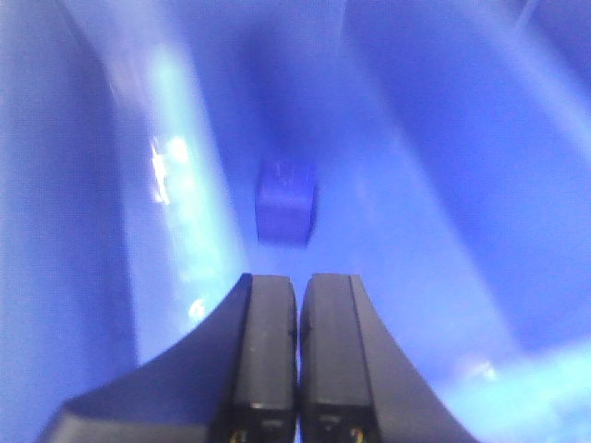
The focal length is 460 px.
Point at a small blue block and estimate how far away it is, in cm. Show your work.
Location: (286, 193)
Endpoints: (255, 199), (314, 203)
Span in pixels = √((314 − 255)² + (203 − 199)²) = 59 px
Physical span ≈ 4.5 cm
Depth = focal length × physical span / span in pixels = 460 × 4.5 / 59 = 35.1 cm
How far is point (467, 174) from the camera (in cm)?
37.3
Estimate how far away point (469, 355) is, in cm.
34.7
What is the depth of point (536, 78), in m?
0.291
